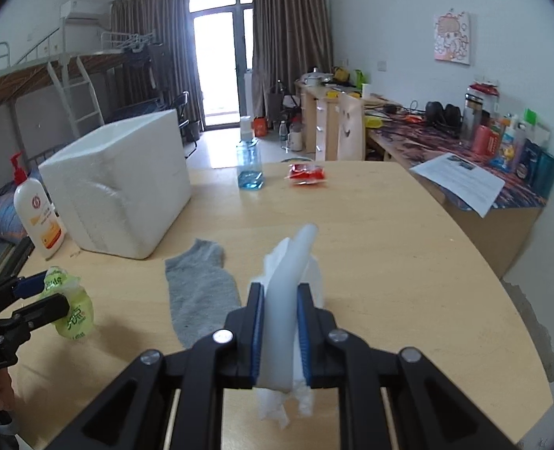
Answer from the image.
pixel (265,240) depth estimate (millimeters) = 316
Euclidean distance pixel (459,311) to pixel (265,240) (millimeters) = 260
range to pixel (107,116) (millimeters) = 2710
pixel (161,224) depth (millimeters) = 322
